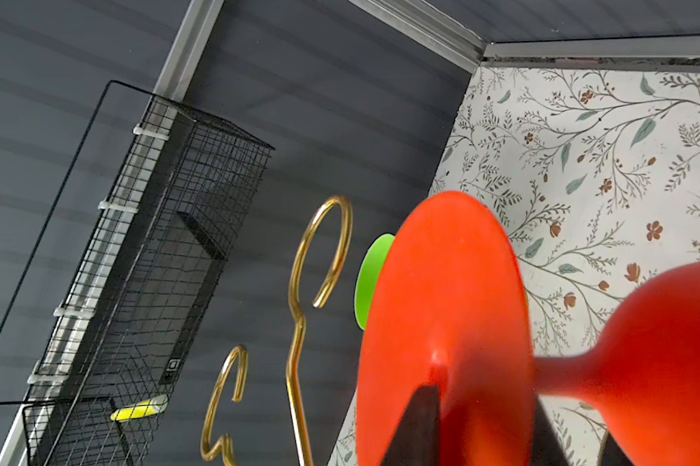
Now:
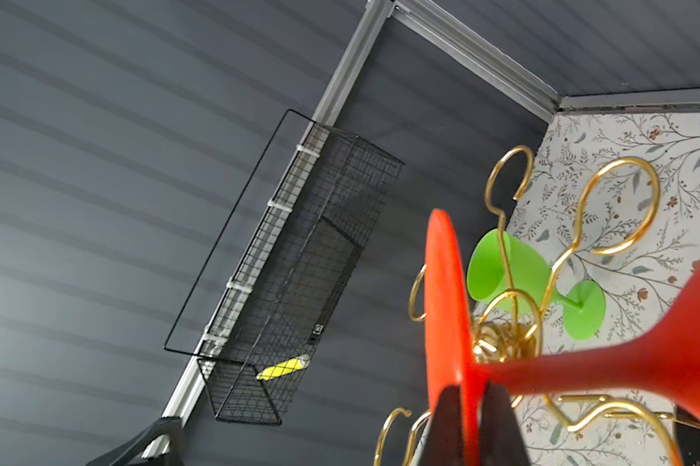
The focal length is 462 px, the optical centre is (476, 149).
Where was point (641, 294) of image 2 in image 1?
[568, 300]
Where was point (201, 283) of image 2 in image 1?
[15, 311]
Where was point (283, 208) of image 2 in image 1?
[125, 209]
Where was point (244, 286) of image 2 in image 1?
[81, 310]
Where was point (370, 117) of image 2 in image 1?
[239, 81]
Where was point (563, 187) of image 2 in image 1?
[485, 157]
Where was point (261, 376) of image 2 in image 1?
[115, 418]
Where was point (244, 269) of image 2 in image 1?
[77, 290]
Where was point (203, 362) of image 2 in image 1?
[35, 409]
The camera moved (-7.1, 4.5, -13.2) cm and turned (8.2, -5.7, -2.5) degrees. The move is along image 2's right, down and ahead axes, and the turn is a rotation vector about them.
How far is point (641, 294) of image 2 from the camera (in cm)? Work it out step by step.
Match in image 1: (568, 300)
Lens distortion: small, but non-square pixels can throw off triangulation
Depth by eye ≈ 55.4 cm
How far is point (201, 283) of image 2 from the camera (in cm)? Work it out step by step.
Match in image 1: (15, 311)
Lens distortion: small, but non-square pixels can throw off triangulation
Depth by eye ≈ 68.3 cm
